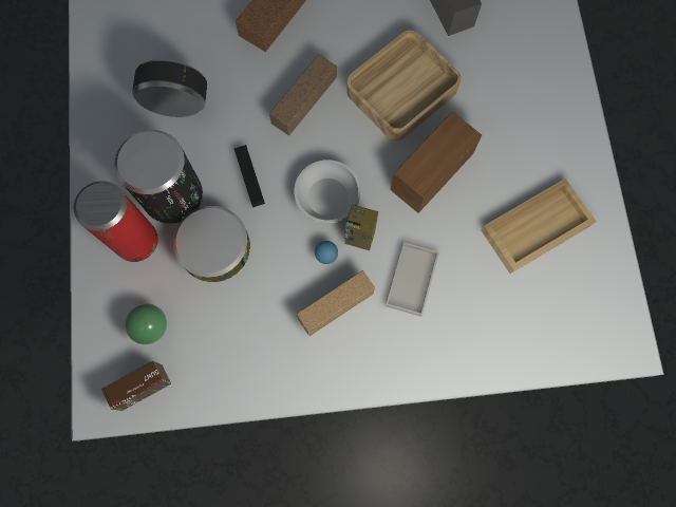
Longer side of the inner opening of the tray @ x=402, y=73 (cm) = 11
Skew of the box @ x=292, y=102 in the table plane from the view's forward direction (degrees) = 37
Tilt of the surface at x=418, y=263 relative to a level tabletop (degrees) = 0
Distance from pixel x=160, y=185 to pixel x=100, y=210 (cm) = 7
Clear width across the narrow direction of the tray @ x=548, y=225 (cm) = 5
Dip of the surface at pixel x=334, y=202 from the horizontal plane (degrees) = 0
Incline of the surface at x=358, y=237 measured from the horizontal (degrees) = 90
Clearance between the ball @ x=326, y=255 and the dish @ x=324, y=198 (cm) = 2
